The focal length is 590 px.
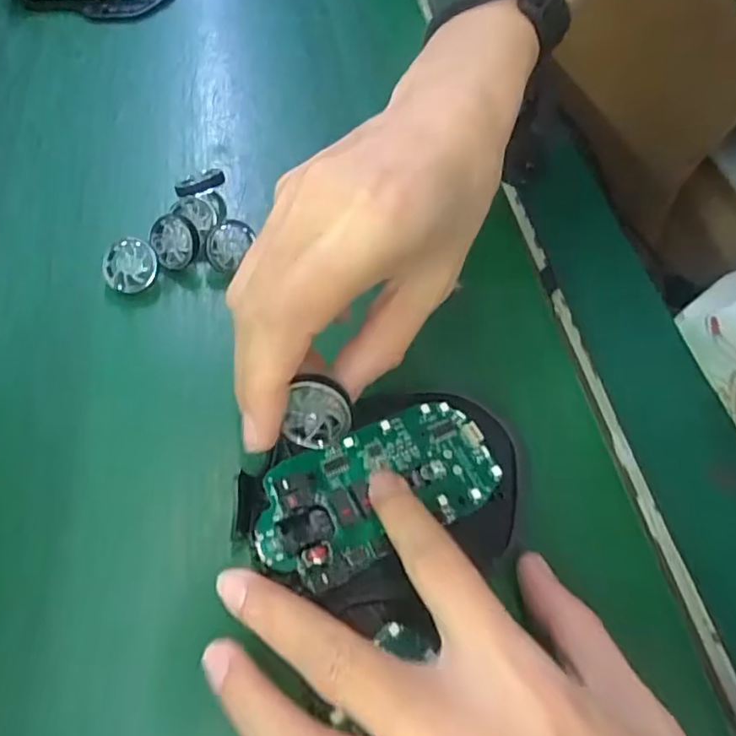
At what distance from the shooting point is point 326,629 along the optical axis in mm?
189

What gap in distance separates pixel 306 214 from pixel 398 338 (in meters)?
0.06

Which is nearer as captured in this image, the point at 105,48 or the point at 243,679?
the point at 243,679

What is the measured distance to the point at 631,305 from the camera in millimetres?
328

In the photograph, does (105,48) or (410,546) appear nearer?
(410,546)

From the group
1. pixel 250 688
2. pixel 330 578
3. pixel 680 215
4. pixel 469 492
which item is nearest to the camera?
pixel 250 688

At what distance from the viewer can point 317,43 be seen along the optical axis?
374 millimetres

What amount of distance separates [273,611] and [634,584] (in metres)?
0.21

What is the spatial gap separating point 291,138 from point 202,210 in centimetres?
8.7

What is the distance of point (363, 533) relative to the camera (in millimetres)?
237

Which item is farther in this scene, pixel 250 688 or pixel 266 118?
pixel 266 118

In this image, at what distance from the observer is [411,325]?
0.21 m

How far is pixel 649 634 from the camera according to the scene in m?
0.33

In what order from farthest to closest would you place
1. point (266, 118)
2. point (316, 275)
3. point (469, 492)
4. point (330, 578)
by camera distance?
point (266, 118)
point (469, 492)
point (330, 578)
point (316, 275)

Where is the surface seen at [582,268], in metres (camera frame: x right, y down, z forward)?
(0.111, -0.058, 0.336)

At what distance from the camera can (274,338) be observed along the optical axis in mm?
165

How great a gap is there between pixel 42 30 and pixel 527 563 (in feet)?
1.38

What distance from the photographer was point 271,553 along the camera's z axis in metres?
0.23

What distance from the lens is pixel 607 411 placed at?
0.29 meters

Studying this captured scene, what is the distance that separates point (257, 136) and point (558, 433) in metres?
0.24

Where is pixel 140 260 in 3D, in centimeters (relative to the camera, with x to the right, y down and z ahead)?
(-10.9, -5.2, 26.1)

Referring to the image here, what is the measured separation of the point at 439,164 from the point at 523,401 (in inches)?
8.41

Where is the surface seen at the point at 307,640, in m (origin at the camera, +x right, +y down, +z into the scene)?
(-0.021, 0.076, 0.188)
